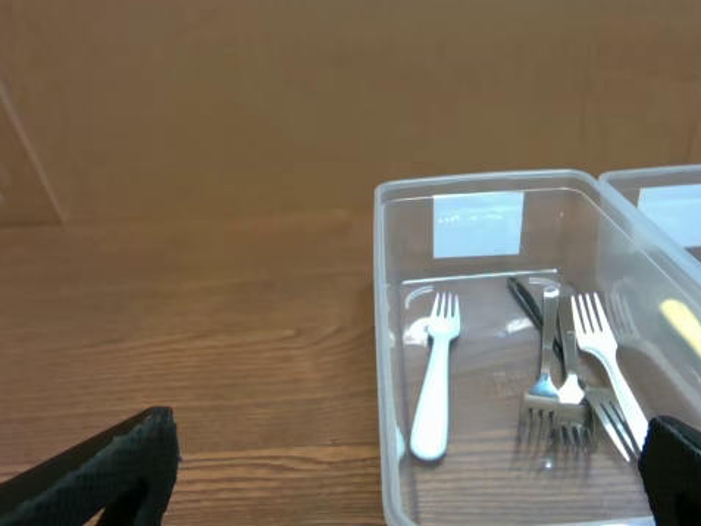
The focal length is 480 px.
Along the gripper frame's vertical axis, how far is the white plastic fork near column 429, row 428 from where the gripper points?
5.8 inches down
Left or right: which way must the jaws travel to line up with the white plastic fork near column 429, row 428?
Right
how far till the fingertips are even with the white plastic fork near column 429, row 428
5.9 inches
